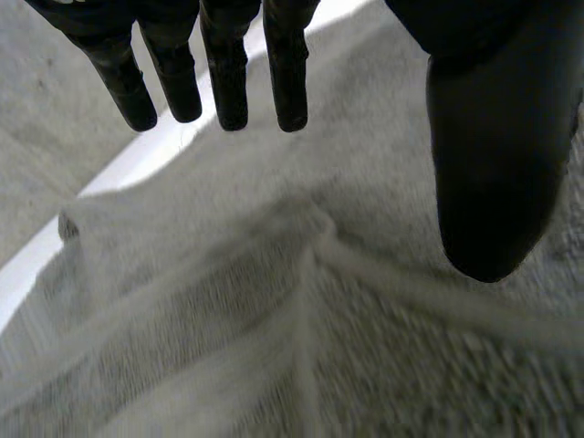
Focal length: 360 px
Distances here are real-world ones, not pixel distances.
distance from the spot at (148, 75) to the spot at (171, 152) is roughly 0.241 m
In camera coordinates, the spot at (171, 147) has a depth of 0.547 m.
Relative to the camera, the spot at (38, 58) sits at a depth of 0.545 m.
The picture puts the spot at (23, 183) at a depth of 0.532 m.
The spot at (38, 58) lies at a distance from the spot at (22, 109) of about 0.084 m.
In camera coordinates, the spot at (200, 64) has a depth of 0.759 m.
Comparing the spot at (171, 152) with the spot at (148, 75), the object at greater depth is the spot at (148, 75).
